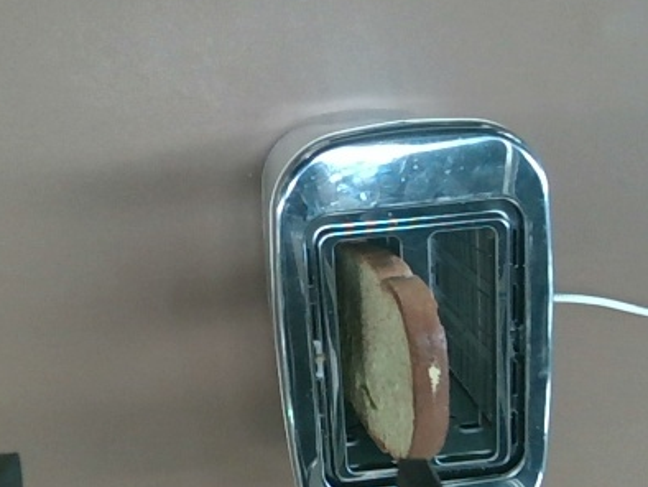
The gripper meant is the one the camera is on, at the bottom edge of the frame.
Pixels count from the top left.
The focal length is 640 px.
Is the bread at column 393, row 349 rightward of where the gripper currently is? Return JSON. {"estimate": true}
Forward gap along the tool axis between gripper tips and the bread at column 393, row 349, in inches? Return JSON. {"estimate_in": 5.9}
